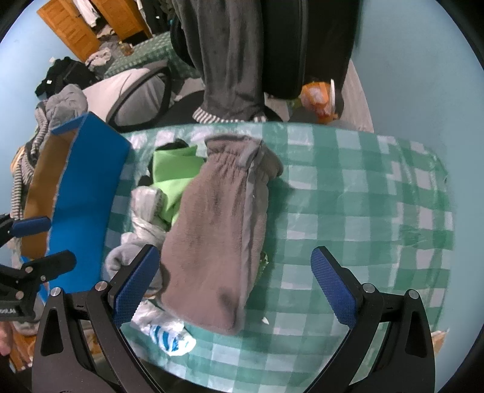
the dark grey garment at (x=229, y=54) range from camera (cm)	39
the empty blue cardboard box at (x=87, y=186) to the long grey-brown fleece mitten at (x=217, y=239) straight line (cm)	22
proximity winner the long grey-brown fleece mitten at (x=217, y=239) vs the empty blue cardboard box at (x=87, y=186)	long grey-brown fleece mitten
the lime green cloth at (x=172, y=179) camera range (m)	0.23
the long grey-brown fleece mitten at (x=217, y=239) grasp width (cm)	9
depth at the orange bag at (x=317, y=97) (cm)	64
